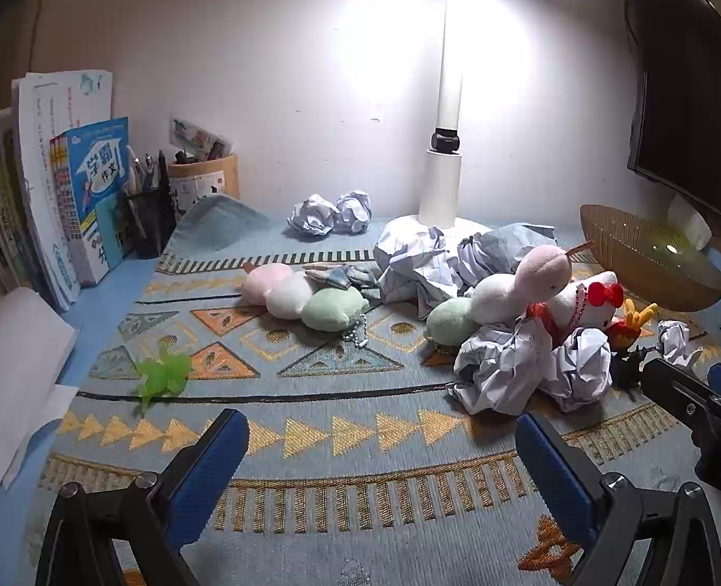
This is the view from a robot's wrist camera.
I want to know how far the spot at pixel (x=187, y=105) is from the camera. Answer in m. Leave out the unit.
0.358
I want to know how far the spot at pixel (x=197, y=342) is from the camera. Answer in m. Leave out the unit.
0.238
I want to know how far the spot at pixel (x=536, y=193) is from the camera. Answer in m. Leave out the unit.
0.463
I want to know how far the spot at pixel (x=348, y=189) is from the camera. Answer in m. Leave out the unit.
0.449
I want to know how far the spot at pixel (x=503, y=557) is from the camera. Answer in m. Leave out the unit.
0.102
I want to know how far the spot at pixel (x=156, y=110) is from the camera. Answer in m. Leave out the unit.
0.351
